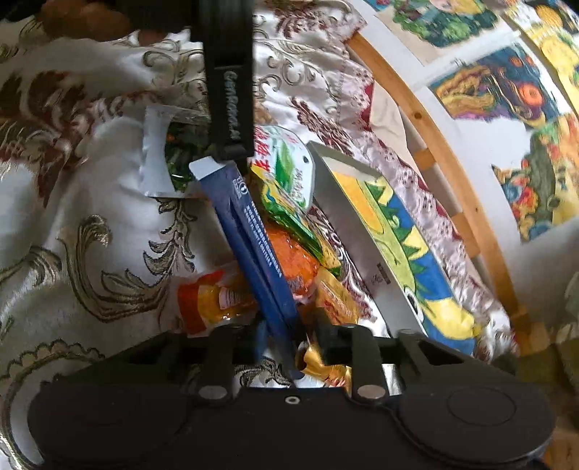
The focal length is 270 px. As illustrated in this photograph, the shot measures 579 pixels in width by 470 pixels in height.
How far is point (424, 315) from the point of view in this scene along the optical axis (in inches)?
14.34

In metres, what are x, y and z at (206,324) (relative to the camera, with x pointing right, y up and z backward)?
(-0.048, -0.042, -0.143)

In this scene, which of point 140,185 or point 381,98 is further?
point 381,98

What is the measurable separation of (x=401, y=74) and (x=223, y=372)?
2.851 feet

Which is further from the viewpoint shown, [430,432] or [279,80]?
[279,80]

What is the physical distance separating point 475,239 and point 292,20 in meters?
0.699

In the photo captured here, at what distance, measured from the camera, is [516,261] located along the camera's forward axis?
1.899ft

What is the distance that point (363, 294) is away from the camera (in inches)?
10.35

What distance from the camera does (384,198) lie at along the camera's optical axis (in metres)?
0.497

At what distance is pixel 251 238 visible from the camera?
12.2 centimetres

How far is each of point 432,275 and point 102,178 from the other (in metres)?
0.497

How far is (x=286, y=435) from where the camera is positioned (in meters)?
0.044

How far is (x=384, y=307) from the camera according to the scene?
26.9cm

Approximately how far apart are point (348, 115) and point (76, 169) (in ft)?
1.854

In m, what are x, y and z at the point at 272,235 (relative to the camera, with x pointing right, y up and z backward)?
(-0.013, 0.009, -0.169)

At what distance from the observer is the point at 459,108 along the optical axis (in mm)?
579

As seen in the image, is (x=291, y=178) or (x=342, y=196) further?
(x=342, y=196)

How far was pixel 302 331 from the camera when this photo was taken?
0.446 feet

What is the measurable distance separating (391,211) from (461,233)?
0.281 metres

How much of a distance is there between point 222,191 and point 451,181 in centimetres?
66.8

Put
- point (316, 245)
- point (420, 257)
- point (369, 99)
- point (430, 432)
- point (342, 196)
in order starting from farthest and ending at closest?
1. point (369, 99)
2. point (420, 257)
3. point (342, 196)
4. point (316, 245)
5. point (430, 432)

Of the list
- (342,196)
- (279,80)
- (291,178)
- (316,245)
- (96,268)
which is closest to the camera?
(96,268)

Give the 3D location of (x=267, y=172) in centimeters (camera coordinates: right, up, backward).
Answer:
(-2.0, 6.0, -20.3)
